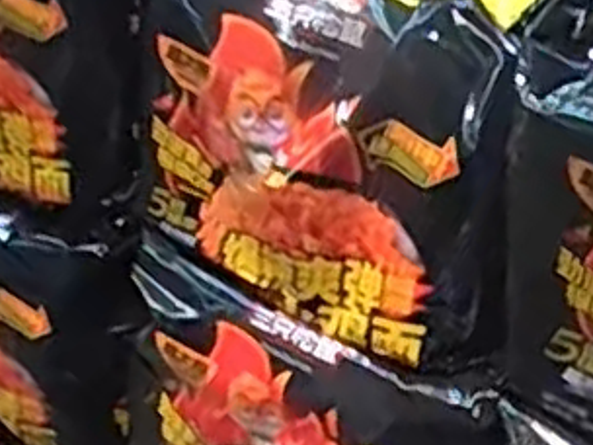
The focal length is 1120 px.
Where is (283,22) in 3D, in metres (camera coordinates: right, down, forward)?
(-0.005, -0.079, 0.444)

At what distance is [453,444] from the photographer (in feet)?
1.482

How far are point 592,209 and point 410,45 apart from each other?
0.107 metres

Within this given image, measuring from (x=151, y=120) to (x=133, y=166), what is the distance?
0.038m

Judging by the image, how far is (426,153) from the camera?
1.371 feet

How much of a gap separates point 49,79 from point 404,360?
211mm

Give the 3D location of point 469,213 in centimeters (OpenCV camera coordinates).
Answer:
(6.5, -0.3, 42.1)

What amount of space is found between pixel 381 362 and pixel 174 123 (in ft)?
0.449

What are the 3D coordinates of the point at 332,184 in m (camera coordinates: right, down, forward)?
(0.014, -0.015, 0.444)

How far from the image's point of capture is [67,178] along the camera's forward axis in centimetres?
55.2

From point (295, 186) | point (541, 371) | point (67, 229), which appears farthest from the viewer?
point (67, 229)

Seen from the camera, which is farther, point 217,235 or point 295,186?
point 217,235

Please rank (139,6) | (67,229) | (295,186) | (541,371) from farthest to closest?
1. (67,229)
2. (139,6)
3. (295,186)
4. (541,371)

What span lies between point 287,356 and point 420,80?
0.134 m

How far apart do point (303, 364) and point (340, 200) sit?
0.074 m

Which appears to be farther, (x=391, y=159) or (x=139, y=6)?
(x=139, y=6)

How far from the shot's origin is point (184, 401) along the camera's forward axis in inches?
20.77

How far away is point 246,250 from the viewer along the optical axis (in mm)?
489

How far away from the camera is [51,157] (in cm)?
54.5

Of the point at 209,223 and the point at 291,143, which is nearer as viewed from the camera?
the point at 291,143

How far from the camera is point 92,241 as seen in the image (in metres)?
0.554

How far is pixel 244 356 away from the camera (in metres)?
0.487

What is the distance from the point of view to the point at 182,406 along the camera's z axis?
0.530 m
